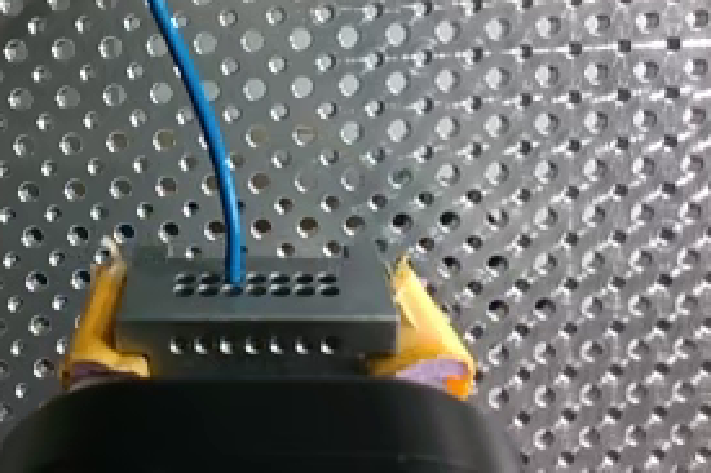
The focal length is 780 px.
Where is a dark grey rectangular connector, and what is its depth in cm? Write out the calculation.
Position in the image: (296, 324)
Edges: (120, 312), (396, 315)
Apparent size = sqrt((396 - 120)**2 + (315 - 312)**2) = 276 px
Physical size ~ 4.2 cm
Distance = focal length * physical size / apparent size = 780 * 4.2 / 276 = 11.9 cm
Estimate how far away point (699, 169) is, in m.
0.328
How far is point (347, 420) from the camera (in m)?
0.080
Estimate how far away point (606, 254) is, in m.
0.334
